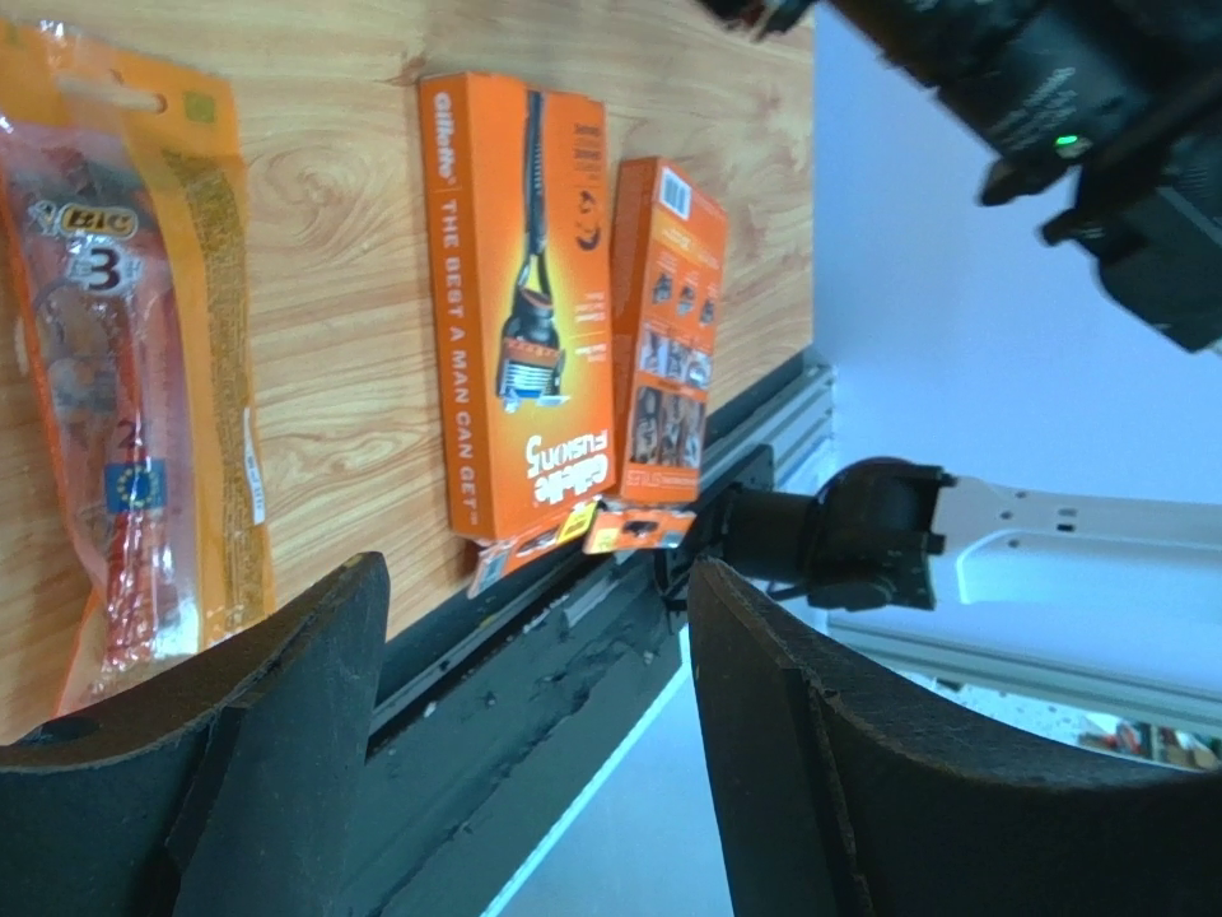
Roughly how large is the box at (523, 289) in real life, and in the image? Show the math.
Actual size ~ 19.7 cm
Edge pixels: (509, 76), (541, 553)
Apparent size = sqrt((541 - 509)**2 + (553 - 76)**2) = 478 px
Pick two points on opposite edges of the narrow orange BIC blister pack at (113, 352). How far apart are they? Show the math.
Actual size ~ 5.4 cm
Edge pixels: (30, 365), (246, 333)
Apparent size = sqrt((246 - 30)**2 + (365 - 333)**2) = 218 px
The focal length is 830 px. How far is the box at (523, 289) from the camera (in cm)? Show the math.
Distance from the camera = focal length * actual size / apparent size = 830 * 19.7 / 478 = 34.2 cm
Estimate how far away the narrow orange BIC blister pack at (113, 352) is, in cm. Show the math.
Distance from the camera = focal length * actual size / apparent size = 830 * 5.4 / 218 = 20.6 cm
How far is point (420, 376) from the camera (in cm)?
31.8
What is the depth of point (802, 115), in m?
0.671
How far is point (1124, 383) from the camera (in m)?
0.690
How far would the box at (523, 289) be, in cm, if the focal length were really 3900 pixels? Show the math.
Distance from the camera = focal length * actual size / apparent size = 3900 * 19.7 / 478 = 160.7 cm
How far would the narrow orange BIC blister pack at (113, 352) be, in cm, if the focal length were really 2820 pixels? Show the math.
Distance from the camera = focal length * actual size / apparent size = 2820 * 5.4 / 218 = 69.9 cm
